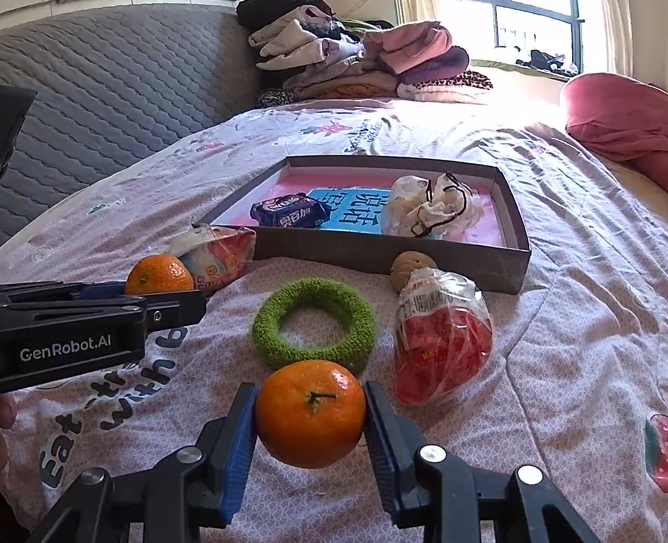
Length of the straight line joining the surface at (246, 64) and the short green stem located at (315, 398) (centimeters)? Digits only.
152.2

